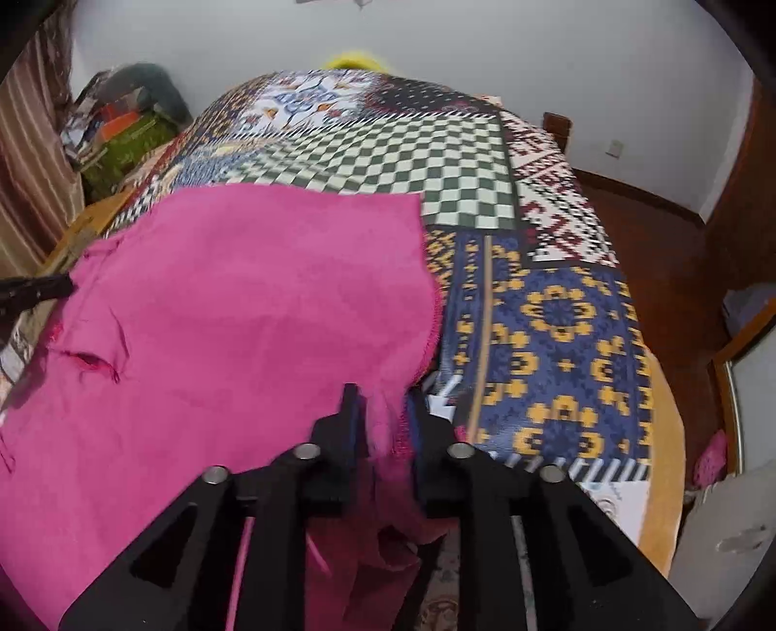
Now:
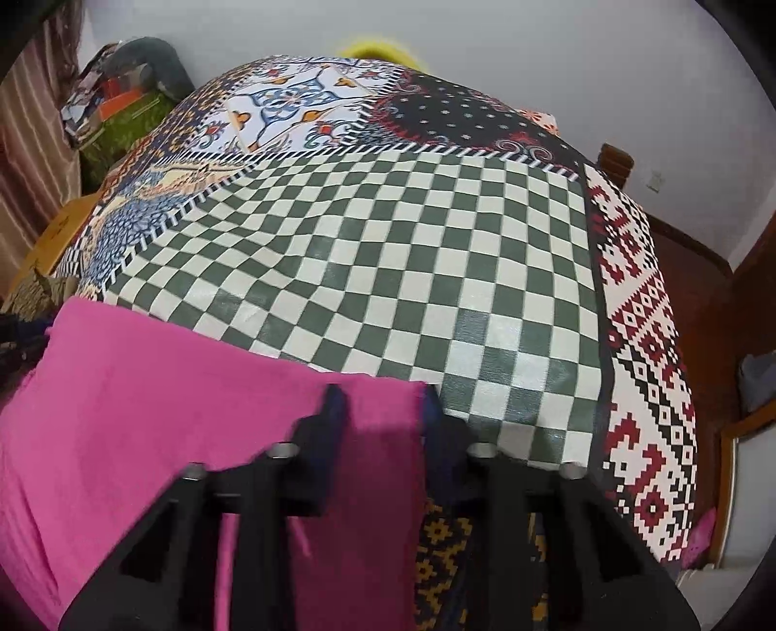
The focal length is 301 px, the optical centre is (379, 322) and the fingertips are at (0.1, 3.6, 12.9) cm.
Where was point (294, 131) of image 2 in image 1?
[314, 116]
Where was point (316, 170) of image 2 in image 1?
[336, 134]
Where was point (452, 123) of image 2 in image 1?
[416, 101]
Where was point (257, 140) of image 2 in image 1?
[288, 123]
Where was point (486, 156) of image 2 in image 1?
[437, 115]
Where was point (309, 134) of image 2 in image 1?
[325, 117]
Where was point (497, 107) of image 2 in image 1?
[444, 90]
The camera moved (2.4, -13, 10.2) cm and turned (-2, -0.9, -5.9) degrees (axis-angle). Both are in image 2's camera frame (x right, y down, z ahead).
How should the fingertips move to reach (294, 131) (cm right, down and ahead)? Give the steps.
Match in image 1: (314, 116)
Lens distortion: large, but it mostly cancels out here
With the camera's turn undone = (314, 116) rotated by (2, 0.9, 5.9) degrees = (340, 95)
Parallax in x = 340 - 294 = 46 px
Pixels from centre = 340 - 379 = -39 px
Depth = (focal length * move right - pixels from centre * move ahead) / parallax = (301 * 2.4 - (-39) * 10.2) / 46 = (722.4 - (-397.8)) / 46 = 1120.2 / 46 = 24.4 cm
Right of the camera ~ -8.3 cm
Down from the camera ~ -18.8 cm
From the fingertips = (right, down, depth) - fingertips = (-8.3, -18.8, 24.4) - (0.1, 3.6, 12.9) = (-8.4, -22.4, 11.5) cm
Between the fingers? no
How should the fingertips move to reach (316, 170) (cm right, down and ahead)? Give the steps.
Match in image 1: (336, 134)
Lens distortion: too large to triangulate
Depth by eye ~ 19.9 cm
Right of the camera ~ -4.6 cm
Down from the camera ~ -11.2 cm
From the fingertips = (right, down, depth) - fingertips = (-4.6, -11.2, 19.9) - (0.1, 3.6, 12.9) = (-4.7, -14.8, 7.0) cm
Between the fingers? no
